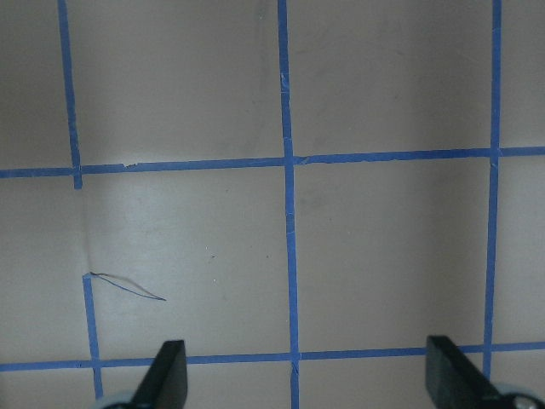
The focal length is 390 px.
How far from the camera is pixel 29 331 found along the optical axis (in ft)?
1.576

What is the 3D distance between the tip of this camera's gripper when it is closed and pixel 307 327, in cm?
33.7

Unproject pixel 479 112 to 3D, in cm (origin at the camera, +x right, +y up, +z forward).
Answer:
(23.0, 10.3, 44.9)

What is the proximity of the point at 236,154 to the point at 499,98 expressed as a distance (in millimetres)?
307

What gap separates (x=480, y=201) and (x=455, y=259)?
0.246 ft

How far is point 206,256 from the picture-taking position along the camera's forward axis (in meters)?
0.470

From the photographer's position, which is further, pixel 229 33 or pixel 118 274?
pixel 118 274

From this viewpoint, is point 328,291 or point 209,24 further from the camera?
point 328,291

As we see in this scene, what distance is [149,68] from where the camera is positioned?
44.1cm

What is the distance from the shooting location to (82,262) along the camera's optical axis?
0.469m

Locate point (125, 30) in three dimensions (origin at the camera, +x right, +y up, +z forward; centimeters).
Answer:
(-16.9, 19.0, 43.5)

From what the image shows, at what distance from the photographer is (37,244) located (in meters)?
0.466

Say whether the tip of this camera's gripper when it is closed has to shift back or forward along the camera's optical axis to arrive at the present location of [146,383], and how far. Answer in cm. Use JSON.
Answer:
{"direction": "back", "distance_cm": 4.5}

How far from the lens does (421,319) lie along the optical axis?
18.97 inches

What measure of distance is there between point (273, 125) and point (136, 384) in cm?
36.2

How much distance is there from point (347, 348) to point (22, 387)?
0.411m

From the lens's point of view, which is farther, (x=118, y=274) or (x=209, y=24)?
(x=118, y=274)

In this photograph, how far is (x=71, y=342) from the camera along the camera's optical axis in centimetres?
48.2

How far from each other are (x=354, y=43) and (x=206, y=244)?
0.287 meters

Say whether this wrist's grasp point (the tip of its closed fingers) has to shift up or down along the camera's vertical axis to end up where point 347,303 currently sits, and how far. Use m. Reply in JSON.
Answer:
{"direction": "down", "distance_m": 0.064}

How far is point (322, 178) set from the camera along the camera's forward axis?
1.505 ft

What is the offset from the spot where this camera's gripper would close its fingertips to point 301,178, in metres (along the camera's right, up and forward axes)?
(0.017, 0.087, 0.299)

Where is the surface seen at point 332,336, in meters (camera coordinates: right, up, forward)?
(0.068, -0.165, 0.484)

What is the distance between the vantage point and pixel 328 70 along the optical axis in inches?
17.42

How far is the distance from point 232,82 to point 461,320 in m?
0.397
